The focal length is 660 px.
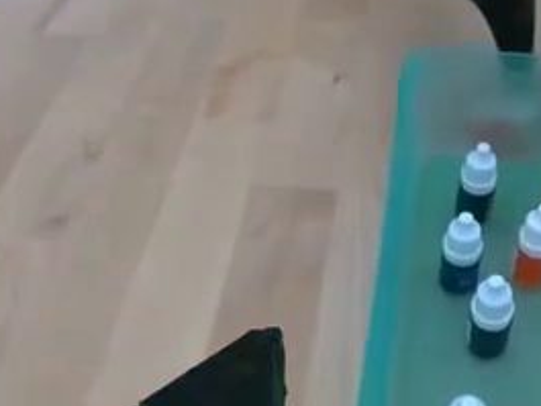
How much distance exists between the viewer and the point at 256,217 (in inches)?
14.16

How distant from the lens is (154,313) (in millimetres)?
330

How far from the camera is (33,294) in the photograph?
0.348 m

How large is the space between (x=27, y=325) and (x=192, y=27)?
0.238 metres

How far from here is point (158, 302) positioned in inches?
13.16

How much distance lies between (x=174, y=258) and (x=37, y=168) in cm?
11.2

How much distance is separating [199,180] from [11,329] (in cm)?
12.1

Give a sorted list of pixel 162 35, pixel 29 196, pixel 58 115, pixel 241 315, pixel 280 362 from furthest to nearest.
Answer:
pixel 162 35
pixel 58 115
pixel 29 196
pixel 241 315
pixel 280 362

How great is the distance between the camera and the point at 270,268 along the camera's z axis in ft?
1.104

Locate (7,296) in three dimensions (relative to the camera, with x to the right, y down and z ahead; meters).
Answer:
(-0.129, 0.047, 0.350)

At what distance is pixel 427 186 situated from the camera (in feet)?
1.170

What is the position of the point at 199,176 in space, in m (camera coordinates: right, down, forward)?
(-0.039, -0.015, 0.384)

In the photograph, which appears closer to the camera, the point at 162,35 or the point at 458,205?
the point at 458,205

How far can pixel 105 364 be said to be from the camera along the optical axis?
0.318 metres

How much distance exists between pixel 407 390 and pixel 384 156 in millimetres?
143

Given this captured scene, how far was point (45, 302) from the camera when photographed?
1.127 feet

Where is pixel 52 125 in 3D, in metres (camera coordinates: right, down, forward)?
(-0.131, -0.047, 0.429)

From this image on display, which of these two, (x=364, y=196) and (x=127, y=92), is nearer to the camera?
(x=364, y=196)

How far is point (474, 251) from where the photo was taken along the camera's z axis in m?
0.289

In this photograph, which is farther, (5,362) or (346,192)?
(346,192)

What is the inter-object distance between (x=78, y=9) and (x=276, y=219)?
25.5cm

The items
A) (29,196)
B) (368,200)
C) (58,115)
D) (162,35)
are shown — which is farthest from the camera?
(162,35)

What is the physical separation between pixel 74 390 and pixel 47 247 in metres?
0.087
